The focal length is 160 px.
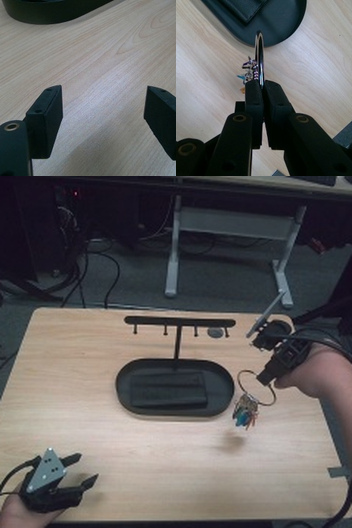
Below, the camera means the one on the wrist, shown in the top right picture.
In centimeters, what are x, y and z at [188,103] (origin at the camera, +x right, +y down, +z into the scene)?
(-15.1, 3.2, 30.4)

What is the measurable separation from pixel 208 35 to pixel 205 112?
151 millimetres

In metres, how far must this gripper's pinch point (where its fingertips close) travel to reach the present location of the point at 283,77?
0.220

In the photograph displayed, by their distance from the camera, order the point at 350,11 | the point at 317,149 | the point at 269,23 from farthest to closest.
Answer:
the point at 350,11 → the point at 269,23 → the point at 317,149

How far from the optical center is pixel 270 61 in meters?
0.319

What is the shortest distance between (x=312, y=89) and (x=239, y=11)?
0.209 meters

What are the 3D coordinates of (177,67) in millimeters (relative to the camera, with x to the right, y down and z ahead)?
(-166, -39, 292)

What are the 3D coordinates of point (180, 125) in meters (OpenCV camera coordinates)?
(-0.169, 0.077, 0.307)

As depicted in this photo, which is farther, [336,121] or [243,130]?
[336,121]

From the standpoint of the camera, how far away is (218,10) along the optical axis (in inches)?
11.34

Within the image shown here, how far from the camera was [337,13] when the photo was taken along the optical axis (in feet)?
1.075

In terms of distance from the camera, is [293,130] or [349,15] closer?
[293,130]

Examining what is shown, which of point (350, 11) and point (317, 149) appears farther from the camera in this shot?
point (350, 11)

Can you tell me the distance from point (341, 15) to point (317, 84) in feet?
0.468

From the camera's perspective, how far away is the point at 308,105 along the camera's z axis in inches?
13.55

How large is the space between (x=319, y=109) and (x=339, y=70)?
91mm

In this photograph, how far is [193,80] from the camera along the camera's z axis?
0.300m

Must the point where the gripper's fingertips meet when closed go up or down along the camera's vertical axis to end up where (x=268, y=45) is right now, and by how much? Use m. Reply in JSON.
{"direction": "up", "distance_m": 0.087}

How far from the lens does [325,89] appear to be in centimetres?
34.5

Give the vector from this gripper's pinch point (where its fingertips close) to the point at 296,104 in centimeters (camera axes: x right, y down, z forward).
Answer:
(6.8, 2.8, 22.7)

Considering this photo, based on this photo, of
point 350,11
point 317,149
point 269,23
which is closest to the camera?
point 317,149

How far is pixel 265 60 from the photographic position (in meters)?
0.317

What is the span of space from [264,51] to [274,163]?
24.1 centimetres

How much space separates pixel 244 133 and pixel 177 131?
0.306m

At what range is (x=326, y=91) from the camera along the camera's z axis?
0.346 metres

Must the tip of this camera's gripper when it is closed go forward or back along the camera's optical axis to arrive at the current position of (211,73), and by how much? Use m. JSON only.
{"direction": "forward", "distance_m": 0.191}

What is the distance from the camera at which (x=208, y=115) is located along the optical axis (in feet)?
1.029
